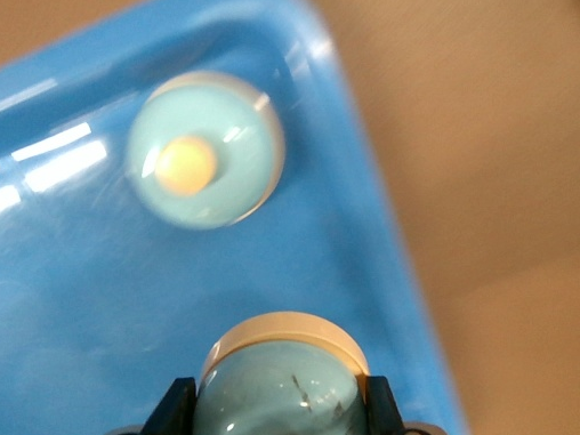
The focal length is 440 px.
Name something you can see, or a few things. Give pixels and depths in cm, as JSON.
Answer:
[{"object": "light blue bell", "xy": [271, 403], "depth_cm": 12.8}]

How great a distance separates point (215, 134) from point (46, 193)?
0.331 ft

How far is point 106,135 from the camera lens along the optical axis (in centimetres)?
20.2

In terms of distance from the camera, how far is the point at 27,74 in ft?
0.549

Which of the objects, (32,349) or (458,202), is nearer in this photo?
(458,202)

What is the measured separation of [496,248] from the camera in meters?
0.213

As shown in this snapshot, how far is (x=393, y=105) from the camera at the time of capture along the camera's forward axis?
7.70 inches

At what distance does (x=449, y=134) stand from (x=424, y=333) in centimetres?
9.0

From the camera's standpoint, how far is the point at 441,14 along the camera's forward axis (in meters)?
0.184

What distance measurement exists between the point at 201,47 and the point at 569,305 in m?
0.216

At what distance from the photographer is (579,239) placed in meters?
0.210

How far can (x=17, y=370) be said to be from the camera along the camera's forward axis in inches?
9.47

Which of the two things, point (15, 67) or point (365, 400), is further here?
point (15, 67)

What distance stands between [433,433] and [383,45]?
0.495 feet

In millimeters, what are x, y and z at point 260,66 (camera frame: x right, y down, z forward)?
(-12, -63, 189)

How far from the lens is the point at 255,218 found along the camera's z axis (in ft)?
0.690

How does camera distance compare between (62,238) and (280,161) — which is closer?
(280,161)

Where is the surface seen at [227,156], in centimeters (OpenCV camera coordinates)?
(-2.3, -2.2, 16.6)
